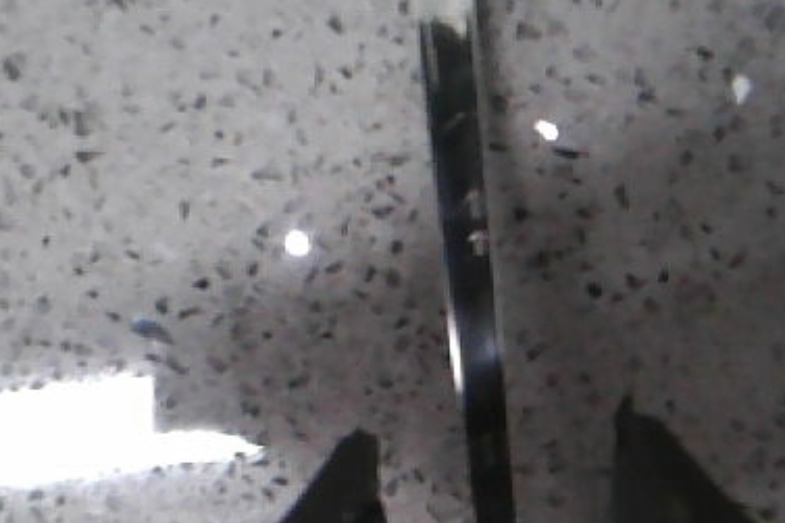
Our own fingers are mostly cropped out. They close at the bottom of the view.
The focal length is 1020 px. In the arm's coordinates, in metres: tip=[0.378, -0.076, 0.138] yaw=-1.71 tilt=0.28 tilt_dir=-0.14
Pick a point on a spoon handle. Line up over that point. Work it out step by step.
Spoon handle: pixel (461, 236)
Going straight down, the gripper lands at: (507, 437)
Error right in the image ≈ -0.006 m
Error up in the image ≈ 0.028 m
Image right, in the arm's axes = (cos(yaw), sin(yaw)) = (cos(-1.71), sin(-1.71)) = (-0.139, -0.990)
Image up, in the arm's axes = (-sin(yaw), cos(yaw)) = (0.990, -0.139)
Move = error right × image right + error up × image up = -0.006 × (-0.139, -0.990) + 0.028 × (0.990, -0.139) = (0.029, 0.002) m
Target = tip + move = (0.378, -0.076) + (0.029, 0.002) = (0.407, -0.074) m
Distance to move = √(0.029² + 0.002²) = 0.029 m
Lined up to begin with (within 0.02 m)? 0.029 ≥ 0.02, so no
